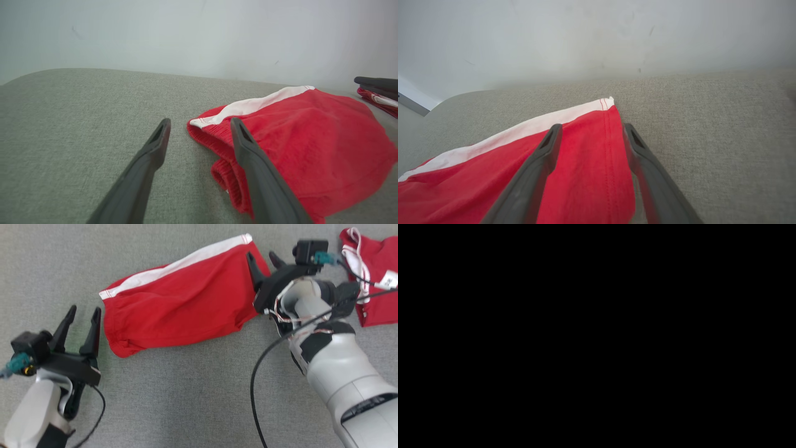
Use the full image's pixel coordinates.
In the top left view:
| the spot at pixel <256, 17> distance from lens (m) | 0.379 |
| depth reading for the spot at pixel <91, 183> (m) | 0.116 |
| closest to lens, the spot at pixel <200, 70> or the spot at pixel <57, 143> | spot at pixel <57, 143> |
| the spot at pixel <139, 178> z distance from camera (m) | 0.066 |
| closer one (the spot at pixel <182, 130>, the spot at pixel <156, 107>) | spot at pixel <182, 130> |
| true distance the spot at pixel <256, 17> to the spot at pixel <200, 70> (m) | 0.198 |
